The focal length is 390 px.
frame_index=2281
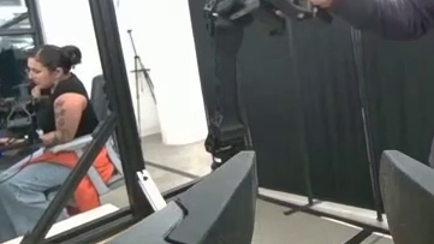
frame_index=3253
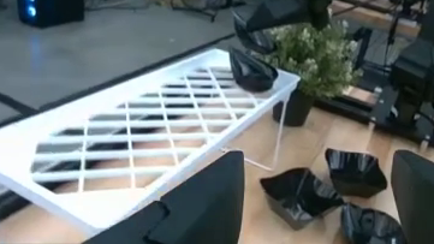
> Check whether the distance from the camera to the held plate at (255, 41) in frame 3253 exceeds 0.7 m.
no
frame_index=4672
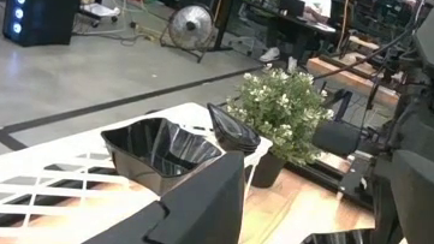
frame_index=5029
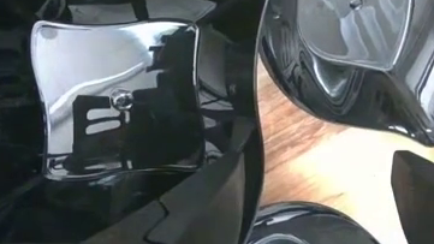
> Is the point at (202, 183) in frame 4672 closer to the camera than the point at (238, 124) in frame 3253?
yes
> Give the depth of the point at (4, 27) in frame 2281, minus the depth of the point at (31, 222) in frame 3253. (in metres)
3.5 m
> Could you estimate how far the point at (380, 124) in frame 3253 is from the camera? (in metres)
0.7 m
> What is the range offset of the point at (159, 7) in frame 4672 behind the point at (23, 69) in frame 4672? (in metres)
2.0 m
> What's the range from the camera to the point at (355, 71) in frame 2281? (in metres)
2.0 m
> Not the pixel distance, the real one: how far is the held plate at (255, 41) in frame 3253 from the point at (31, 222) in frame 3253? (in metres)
0.3 m
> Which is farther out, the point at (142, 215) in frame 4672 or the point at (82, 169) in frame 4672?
the point at (82, 169) in frame 4672
